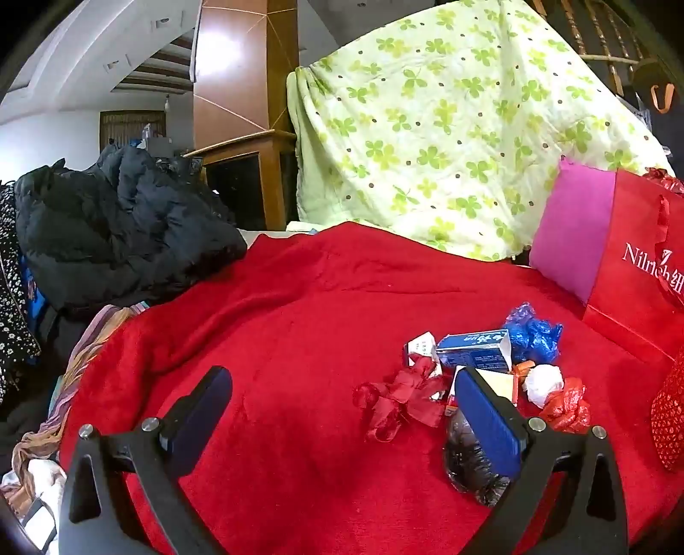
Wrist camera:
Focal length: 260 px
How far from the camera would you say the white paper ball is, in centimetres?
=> 23 cm
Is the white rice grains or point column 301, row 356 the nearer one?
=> Not in view
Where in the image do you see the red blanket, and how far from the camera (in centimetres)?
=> column 278, row 320, 48 cm
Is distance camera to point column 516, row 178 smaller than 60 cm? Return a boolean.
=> False
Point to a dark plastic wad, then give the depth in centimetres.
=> column 468, row 465, 18 cm
